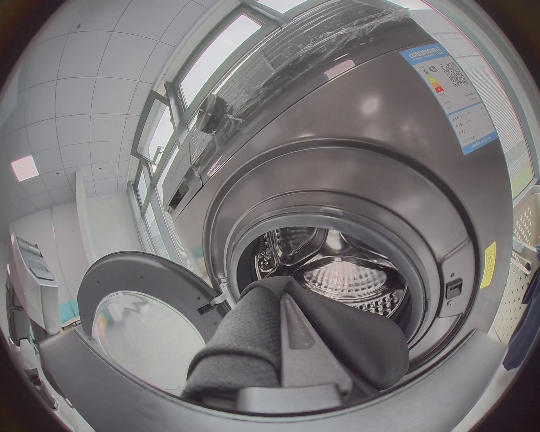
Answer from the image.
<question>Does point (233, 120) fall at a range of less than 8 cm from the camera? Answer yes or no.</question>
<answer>No</answer>
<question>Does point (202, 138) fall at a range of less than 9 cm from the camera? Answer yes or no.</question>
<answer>No</answer>
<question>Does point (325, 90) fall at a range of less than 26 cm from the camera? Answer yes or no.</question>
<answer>Yes</answer>
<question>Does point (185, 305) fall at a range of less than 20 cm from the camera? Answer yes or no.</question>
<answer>No</answer>
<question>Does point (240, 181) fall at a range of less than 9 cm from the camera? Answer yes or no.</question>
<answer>No</answer>
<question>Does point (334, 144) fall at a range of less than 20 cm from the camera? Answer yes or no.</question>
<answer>Yes</answer>
